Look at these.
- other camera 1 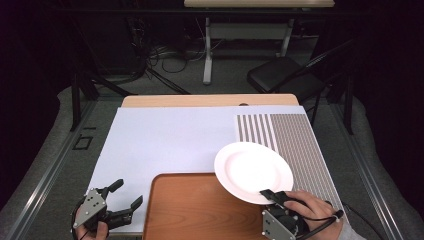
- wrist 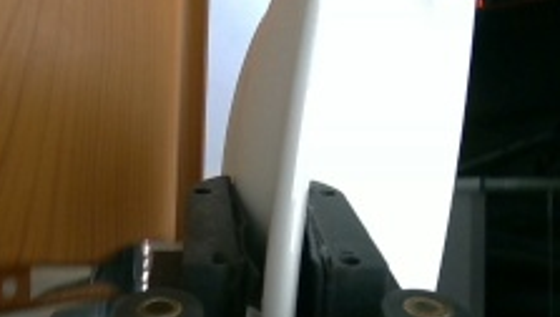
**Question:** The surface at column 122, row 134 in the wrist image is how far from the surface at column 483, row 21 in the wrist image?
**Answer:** ~195.0 centimeters

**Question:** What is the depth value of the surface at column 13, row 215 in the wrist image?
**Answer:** ~20.7 centimeters

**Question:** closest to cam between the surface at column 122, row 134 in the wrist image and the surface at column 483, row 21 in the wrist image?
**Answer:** the surface at column 122, row 134 in the wrist image

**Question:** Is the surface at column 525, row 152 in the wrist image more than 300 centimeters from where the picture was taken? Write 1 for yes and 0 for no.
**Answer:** 0

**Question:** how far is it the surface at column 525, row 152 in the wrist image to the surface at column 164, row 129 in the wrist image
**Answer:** ~176.8 centimeters

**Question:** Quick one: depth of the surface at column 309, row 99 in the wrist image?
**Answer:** ~7.8 centimeters

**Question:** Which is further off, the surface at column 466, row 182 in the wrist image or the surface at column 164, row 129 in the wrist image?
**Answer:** the surface at column 466, row 182 in the wrist image

